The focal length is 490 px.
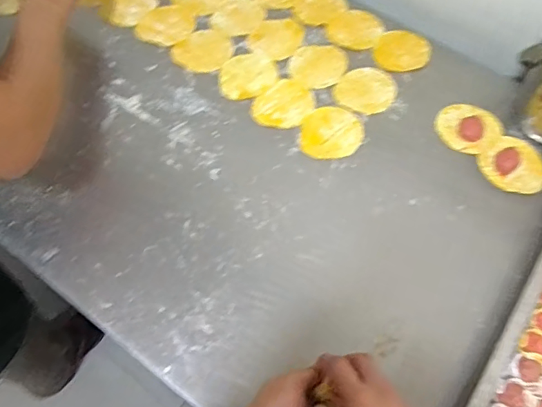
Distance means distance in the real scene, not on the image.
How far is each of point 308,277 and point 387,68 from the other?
0.34 meters

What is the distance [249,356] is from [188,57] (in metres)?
0.41

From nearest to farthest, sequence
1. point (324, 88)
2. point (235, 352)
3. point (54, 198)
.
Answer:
point (235, 352) → point (54, 198) → point (324, 88)

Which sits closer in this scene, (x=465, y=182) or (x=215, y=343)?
(x=215, y=343)

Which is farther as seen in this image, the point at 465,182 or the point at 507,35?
the point at 507,35

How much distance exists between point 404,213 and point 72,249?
391mm

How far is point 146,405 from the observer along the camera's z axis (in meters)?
1.15

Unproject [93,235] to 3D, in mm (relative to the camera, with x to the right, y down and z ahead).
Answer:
(-206, 36, 576)

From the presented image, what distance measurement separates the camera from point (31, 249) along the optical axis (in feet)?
1.85

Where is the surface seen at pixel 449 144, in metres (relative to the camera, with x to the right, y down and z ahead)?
(0.237, -0.078, 0.633)

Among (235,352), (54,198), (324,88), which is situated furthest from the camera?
(324,88)

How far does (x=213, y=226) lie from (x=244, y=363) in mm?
155

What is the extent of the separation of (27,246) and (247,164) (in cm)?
26.8

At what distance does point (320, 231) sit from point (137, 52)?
1.198ft

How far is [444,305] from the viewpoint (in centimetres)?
54.4

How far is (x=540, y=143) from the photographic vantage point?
640 millimetres

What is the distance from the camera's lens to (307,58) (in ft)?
2.25

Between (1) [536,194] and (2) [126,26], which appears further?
(2) [126,26]

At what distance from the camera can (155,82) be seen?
663 millimetres

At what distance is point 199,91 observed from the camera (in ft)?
2.16

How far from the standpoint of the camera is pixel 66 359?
1154 mm

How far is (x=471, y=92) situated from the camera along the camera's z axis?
2.205ft

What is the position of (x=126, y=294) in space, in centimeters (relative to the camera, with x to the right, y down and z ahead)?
(-15.7, 9.8, 54.5)
